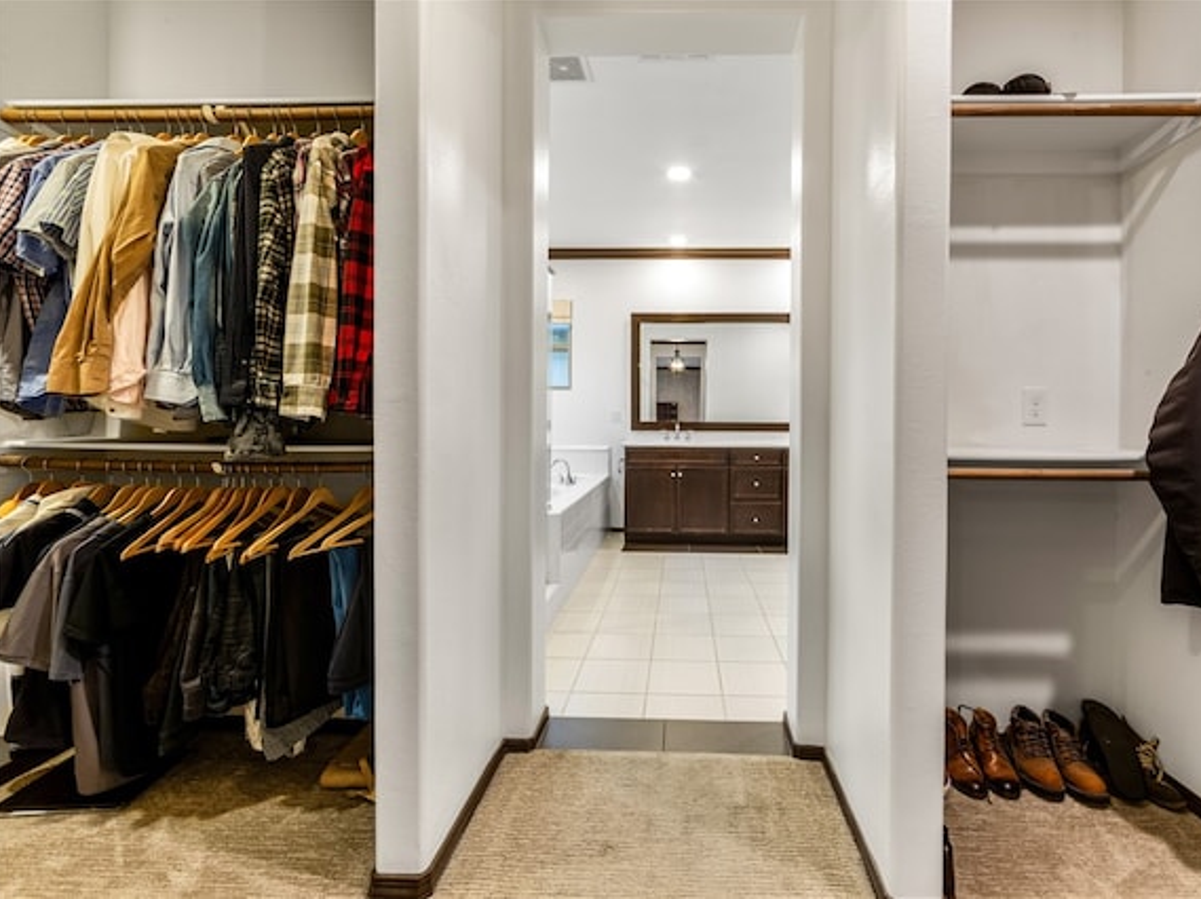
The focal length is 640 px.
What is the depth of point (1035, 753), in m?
1.854
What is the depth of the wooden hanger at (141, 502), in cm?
185.3
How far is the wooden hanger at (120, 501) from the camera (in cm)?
186.7
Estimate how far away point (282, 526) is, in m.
1.754
